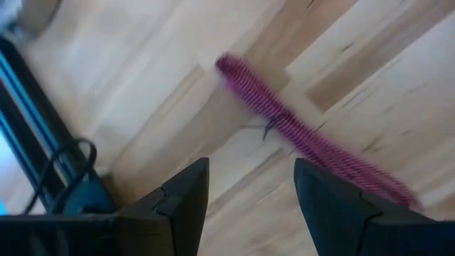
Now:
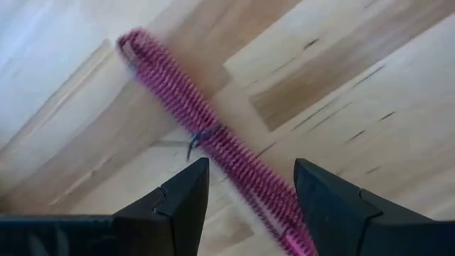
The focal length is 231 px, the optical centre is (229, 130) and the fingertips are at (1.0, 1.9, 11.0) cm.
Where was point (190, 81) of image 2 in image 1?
[263, 83]
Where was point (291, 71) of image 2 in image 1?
[333, 69]
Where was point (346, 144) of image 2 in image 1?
[382, 115]
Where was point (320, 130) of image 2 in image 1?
[359, 108]
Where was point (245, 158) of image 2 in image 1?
[307, 132]
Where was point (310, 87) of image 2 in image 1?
[348, 78]
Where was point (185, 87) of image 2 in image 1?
[261, 87]
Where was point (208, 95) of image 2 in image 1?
[276, 92]
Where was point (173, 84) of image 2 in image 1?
[252, 86]
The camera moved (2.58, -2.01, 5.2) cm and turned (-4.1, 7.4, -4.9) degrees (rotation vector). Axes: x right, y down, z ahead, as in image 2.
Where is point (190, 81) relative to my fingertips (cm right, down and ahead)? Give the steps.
Same point in image 1: (263, 83)
Lens distortion: small
Corrected for the turn = (263, 83) rotated by (4.1, -7.4, 4.9) degrees = (238, 68)
Parallax in x = 238 - 190 = 48 px
Pixels from centre = 238 - 229 = 9 px
Depth = (focal length · move right - pixels from centre · move ahead) / parallax = (231 · 2.58 - 9 · 5.2) / 48 = (595.98 - 46.8) / 48 = 549.18 / 48 = 11.4 cm
Right of the camera = (x - centre x) · depth / focal length = (190 - 229) · 11.4 / 231 = -1.9 cm
Down from the camera = (y - centre y) · depth / focal length = (81 - 130) · 11.4 / 231 = -2.4 cm
From the fingertips = (right, down, depth) - fingertips = (-1.9, -2.4, 11.4) - (1.0, 1.9, 11.0) = (-2.9, -4.3, 0.4) cm
Would closing now pinch that exact spot? no
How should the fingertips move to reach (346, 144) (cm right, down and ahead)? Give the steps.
Same point in image 1: (382, 115)
Lens distortion: small
Corrected for the turn = (382, 115) rotated by (4.1, -7.4, 4.9) degrees = (344, 111)
Parallax in y = 111 - 144 = -33 px
Pixels from centre = 111 - 130 = -19 px
Depth = (focal length · move down - pixels from centre · move ahead) / parallax = (231 · (-2.01) - (-19) · 5.2) / (-33) = (-464.31 - (-98.8)) / (-33) = -365.51 / (-33) = 11.1 cm
Right of the camera = (x - centre x) · depth / focal length = (346 - 229) · 11.1 / 231 = 5.6 cm
Down from the camera = (y - centre y) · depth / focal length = (144 - 130) · 11.1 / 231 = 0.7 cm
From the fingertips = (right, down, depth) - fingertips = (5.6, 0.7, 11.1) - (1.0, 1.9, 11.0) = (4.6, -1.2, 0.1) cm
Would closing now pinch that exact spot? maybe
